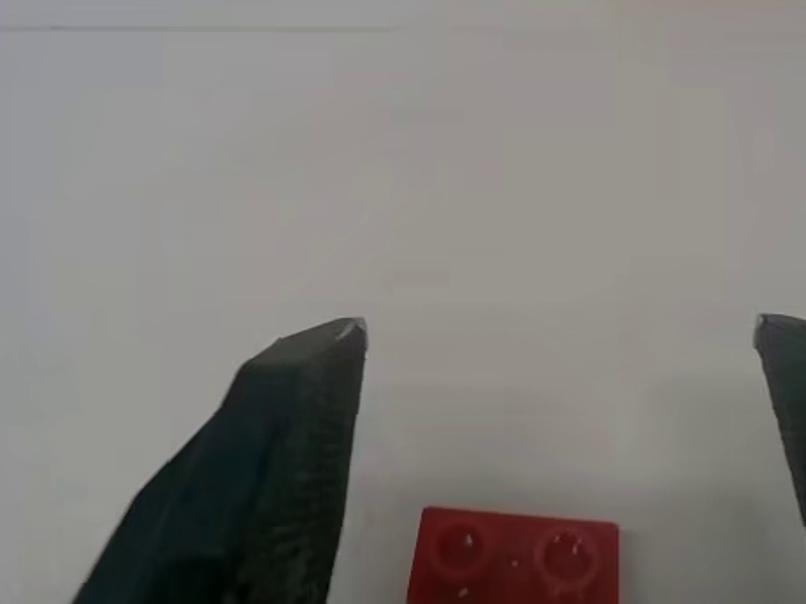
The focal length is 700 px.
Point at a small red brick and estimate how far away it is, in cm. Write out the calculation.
Location: (517, 571)
Opposite edges: (414, 563), (618, 582)
Size in pixels = √((618 − 414)² + (582 − 563)²) = 205 px
Actual size ≈ 3.3 cm
Distance = focal length × actual size ÷ size in pixels = 700 × 3.3 ÷ 205 = 11.3 cm
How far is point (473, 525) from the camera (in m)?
0.114
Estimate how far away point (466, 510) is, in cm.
11.5
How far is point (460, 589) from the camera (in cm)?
11.0
